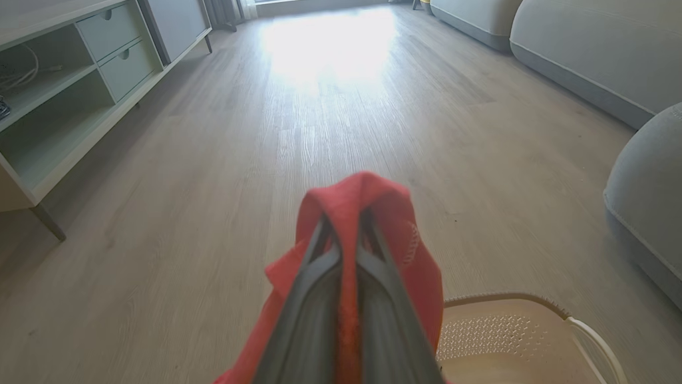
**nearer the camera? the point at (122, 100) or the point at (195, 307)**
the point at (195, 307)

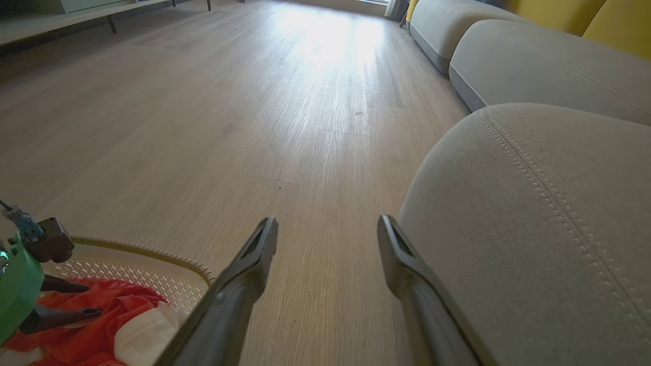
**nearer the camera? the point at (143, 27) or the point at (248, 61)**
the point at (248, 61)

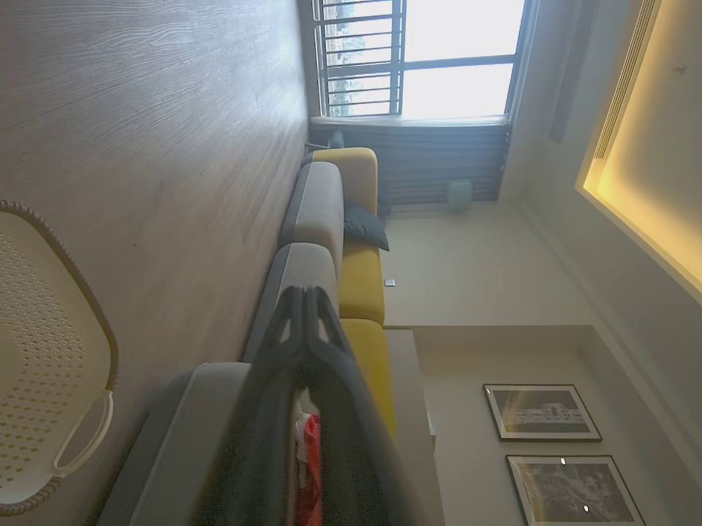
**nearer the camera? the point at (465, 279) or the point at (115, 303)**
the point at (115, 303)

